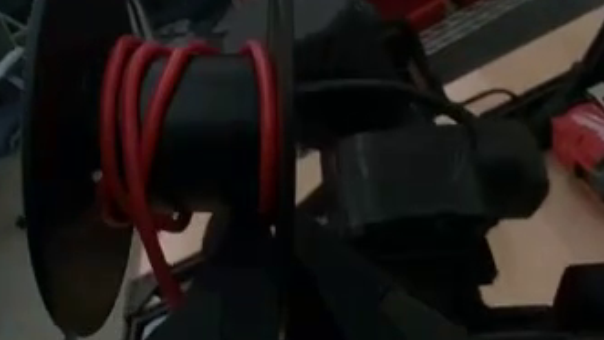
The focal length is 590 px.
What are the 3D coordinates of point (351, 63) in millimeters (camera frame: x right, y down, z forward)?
(19, -44, 242)

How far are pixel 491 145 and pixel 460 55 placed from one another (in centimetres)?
191.1

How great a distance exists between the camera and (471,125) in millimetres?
200

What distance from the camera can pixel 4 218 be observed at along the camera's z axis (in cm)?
330.3

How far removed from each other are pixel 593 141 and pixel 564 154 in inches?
1.27

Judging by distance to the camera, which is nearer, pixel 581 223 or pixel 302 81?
pixel 302 81

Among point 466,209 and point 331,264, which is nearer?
point 331,264

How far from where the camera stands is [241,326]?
0.064 m

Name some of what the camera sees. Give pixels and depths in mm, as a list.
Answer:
- dark cylindrical hub (197,138): 107 mm

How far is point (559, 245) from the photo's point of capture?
20.18 inches

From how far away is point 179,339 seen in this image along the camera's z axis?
6.1 cm

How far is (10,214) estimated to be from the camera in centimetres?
330.3

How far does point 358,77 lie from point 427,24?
1.747 m

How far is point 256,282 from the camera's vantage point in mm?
75

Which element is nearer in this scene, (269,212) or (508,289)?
(269,212)

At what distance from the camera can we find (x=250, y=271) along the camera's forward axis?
78 millimetres

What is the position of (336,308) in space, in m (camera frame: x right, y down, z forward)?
(0.004, 0.016, 0.073)

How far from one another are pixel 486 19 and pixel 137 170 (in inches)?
77.79
